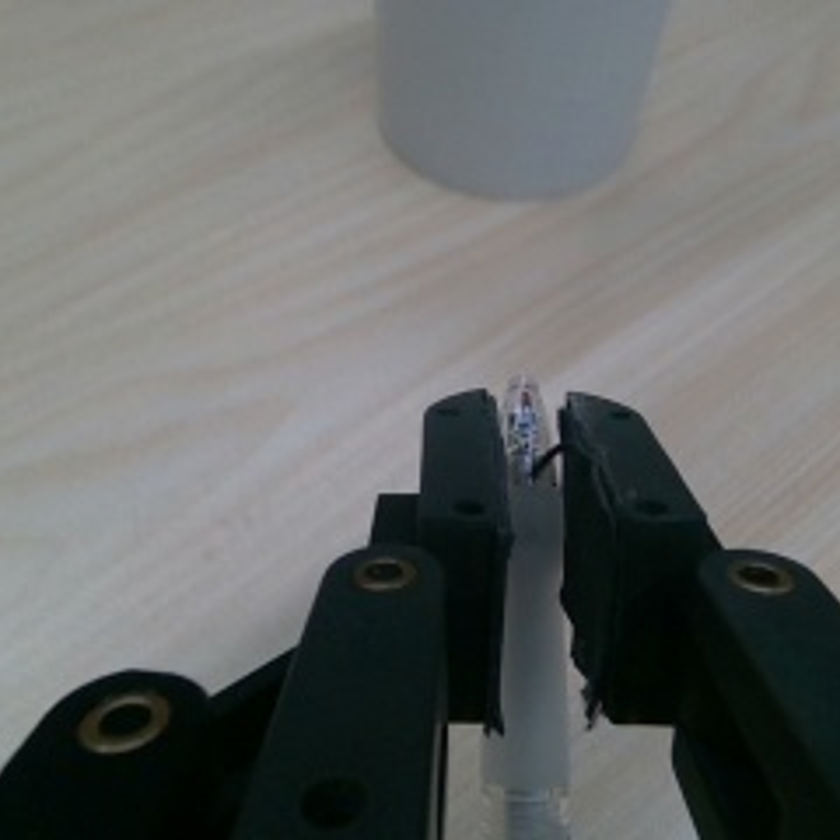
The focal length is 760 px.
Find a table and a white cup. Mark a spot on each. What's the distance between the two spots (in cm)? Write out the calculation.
Table: at (36, 316), depth ≈ 19.1 cm
White cup: at (516, 89), depth ≈ 19.8 cm
Offset in the image plane ≈ 13.6 cm
Depth offset = 19.8 - 19.1 = 0.7 cm
Total distance = √(offset in the image plane² + depth offset²) = √(13.6² + 0.7²) = 13.6 cm
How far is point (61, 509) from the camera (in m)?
0.16
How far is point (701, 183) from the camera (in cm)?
23.4
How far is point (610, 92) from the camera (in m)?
0.20
